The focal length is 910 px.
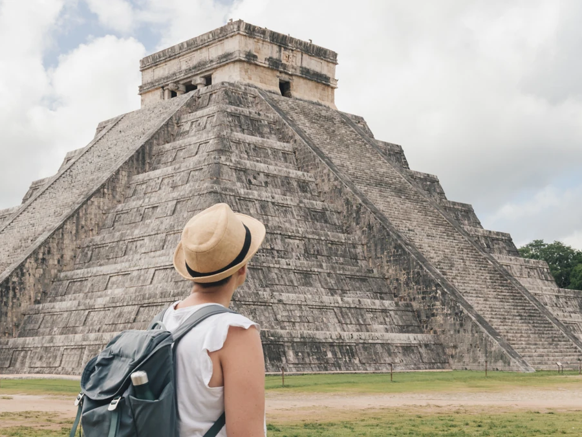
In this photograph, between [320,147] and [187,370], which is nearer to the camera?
[187,370]

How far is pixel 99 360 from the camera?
3229 mm

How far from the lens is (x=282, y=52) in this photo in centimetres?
3339

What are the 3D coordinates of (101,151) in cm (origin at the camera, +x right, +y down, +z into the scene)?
(-654, -230, 3136)

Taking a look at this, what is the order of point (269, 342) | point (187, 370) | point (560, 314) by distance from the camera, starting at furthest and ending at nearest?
point (560, 314), point (269, 342), point (187, 370)

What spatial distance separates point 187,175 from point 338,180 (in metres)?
4.70

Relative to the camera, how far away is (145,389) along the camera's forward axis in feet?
10.2

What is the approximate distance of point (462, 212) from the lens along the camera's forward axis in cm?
3252

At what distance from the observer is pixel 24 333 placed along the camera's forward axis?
24134mm

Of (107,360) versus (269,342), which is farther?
(269,342)

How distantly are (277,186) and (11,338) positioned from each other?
333 inches

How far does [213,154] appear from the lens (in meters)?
25.5

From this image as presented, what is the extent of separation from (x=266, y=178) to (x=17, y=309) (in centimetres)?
779

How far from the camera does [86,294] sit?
23.8 metres

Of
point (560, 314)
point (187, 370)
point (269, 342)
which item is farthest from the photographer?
point (560, 314)

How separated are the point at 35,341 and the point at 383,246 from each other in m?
9.88

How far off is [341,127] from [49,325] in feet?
44.7

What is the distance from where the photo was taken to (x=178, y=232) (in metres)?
23.2

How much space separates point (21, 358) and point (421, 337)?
10.4 metres

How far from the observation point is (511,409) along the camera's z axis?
13.9 meters

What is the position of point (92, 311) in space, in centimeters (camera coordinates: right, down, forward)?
(-499, 233, 2283)

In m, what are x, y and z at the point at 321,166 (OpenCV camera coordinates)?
(0.94, -1.58, 27.90)

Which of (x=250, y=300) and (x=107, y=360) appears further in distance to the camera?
(x=250, y=300)
